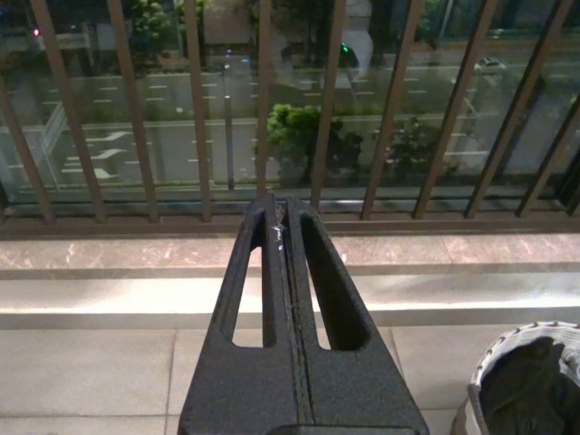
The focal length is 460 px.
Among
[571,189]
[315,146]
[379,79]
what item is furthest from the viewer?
[571,189]

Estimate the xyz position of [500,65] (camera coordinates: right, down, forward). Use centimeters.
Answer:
(39.9, -29.1, 94.0)

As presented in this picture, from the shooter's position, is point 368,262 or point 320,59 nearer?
point 320,59

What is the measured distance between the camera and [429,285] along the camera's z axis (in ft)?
4.053

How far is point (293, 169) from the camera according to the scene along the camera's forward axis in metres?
1.077

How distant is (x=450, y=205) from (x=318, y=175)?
1.172 feet

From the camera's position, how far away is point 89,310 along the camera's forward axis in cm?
118.5

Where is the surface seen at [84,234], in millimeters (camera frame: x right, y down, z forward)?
(-509, 42, 1089)

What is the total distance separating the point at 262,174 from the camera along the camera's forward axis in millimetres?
1048

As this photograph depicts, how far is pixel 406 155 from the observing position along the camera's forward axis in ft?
3.526

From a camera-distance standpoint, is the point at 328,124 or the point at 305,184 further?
the point at 305,184

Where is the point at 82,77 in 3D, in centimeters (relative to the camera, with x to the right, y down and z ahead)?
(-41.0, -27.7, 87.2)

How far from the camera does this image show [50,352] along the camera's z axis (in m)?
1.171

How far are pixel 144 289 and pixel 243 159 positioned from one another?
17.11 inches

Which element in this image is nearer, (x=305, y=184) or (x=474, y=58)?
(x=474, y=58)

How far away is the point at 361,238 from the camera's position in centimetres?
117.2

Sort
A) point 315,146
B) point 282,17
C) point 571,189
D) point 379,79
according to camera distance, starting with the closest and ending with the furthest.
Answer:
1. point 282,17
2. point 379,79
3. point 315,146
4. point 571,189

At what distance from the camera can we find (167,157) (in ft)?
3.337

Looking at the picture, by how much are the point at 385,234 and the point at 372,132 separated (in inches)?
11.02

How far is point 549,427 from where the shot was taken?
83.4 centimetres

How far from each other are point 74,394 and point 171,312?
1.039ft

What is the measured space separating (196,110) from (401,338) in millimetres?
828

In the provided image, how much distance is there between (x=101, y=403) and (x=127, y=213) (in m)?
0.480
